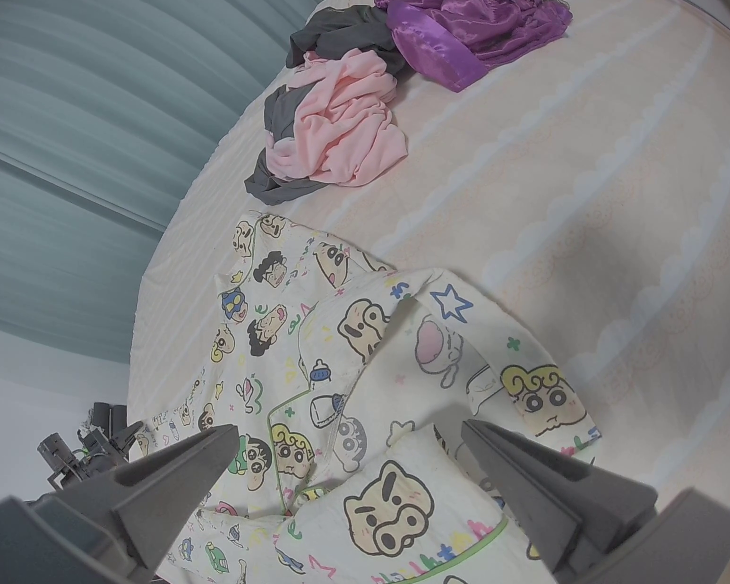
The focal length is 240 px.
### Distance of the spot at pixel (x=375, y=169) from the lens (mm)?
The spot at pixel (x=375, y=169) sits about 227 mm away.

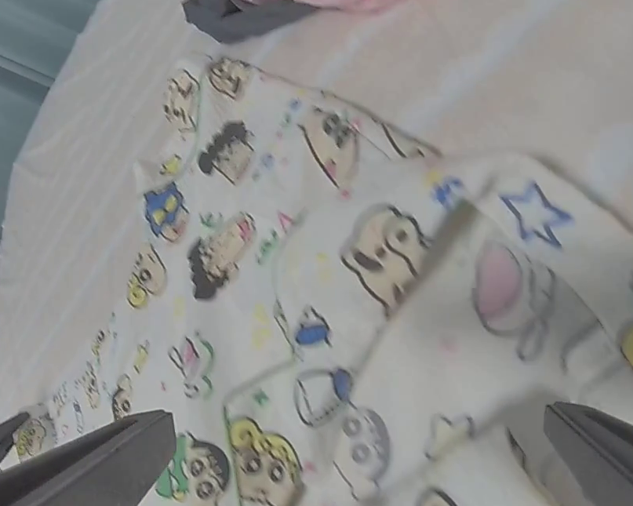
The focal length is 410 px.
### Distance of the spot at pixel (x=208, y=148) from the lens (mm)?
The spot at pixel (x=208, y=148) sits about 283 mm away.

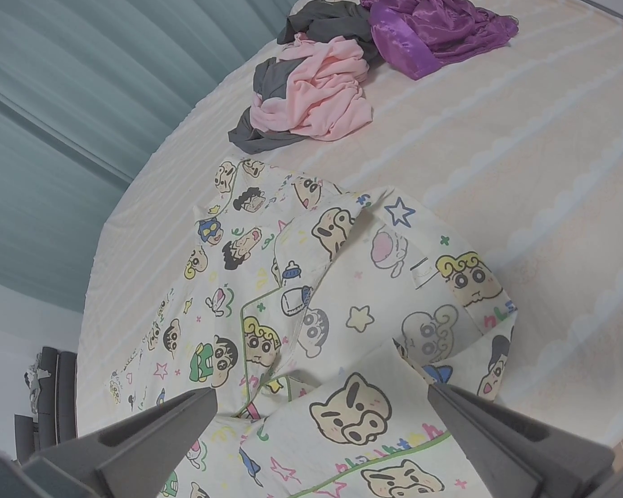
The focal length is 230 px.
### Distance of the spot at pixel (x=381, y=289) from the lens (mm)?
The spot at pixel (x=381, y=289) sits about 184 mm away.

